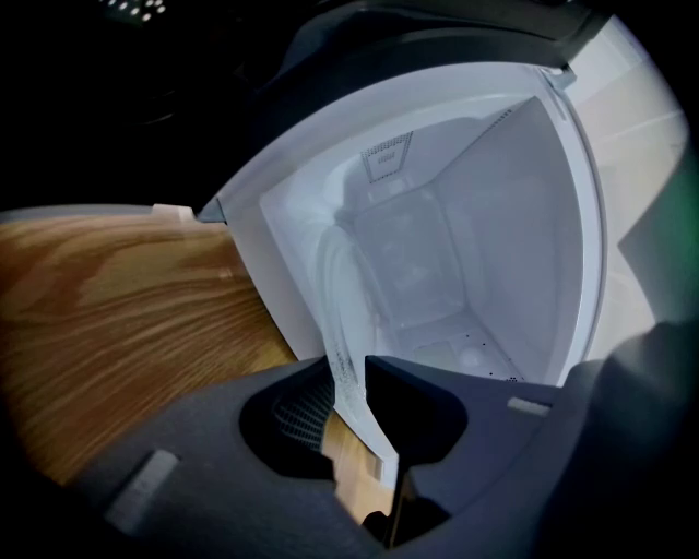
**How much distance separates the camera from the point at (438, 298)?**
Around 31.4 cm

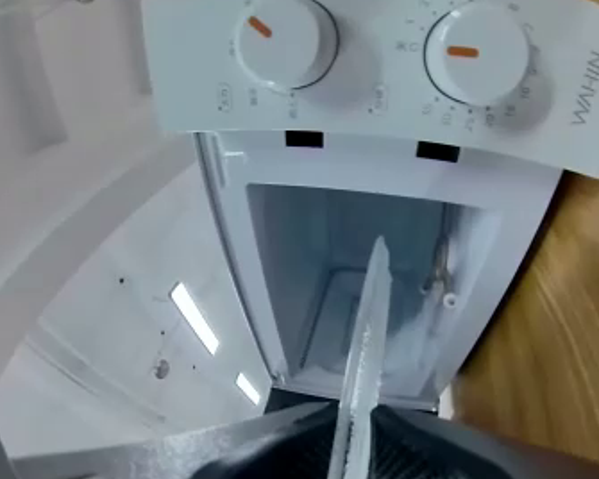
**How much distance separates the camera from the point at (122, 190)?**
Around 132.5 cm

